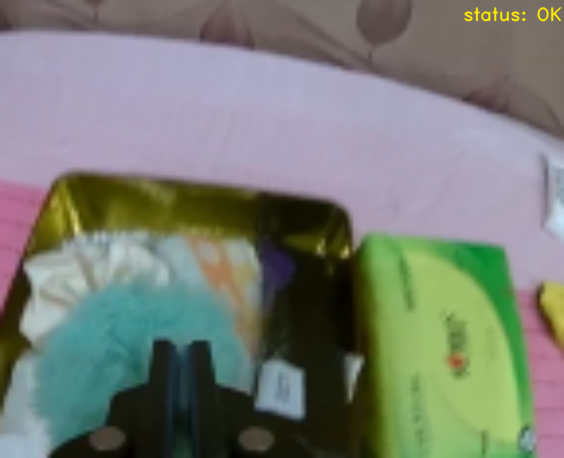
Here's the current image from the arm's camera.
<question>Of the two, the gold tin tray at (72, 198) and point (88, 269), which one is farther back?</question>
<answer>I think the gold tin tray at (72, 198).</answer>
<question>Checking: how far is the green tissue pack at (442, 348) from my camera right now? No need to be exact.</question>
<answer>The camera is 195 mm from the green tissue pack at (442, 348).</answer>
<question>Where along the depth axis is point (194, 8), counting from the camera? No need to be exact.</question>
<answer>It's 380 mm away.</answer>
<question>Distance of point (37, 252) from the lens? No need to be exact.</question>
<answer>That's 206 mm.</answer>
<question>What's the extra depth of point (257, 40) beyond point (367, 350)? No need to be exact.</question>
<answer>Approximately 204 mm.</answer>
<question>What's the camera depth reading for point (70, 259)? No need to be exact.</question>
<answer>I'd say 186 mm.</answer>
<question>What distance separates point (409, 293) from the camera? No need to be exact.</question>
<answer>Depth: 210 mm.</answer>
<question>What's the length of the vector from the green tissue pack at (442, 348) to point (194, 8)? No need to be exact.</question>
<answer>Around 362 mm.</answer>
